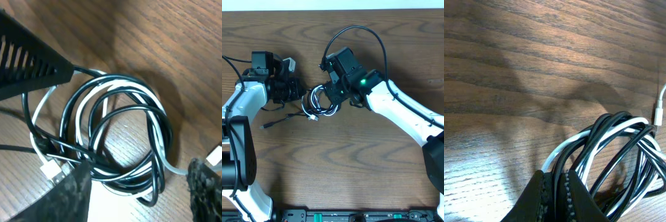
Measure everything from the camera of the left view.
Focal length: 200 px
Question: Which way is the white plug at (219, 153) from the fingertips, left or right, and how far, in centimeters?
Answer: Roughly 7.4 cm right for the white plug at (219, 153).

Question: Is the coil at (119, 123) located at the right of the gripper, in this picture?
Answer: No

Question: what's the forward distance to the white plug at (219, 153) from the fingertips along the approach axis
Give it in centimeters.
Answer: 7.4 cm more.

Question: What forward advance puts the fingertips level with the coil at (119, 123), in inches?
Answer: Close to 4.0 in.

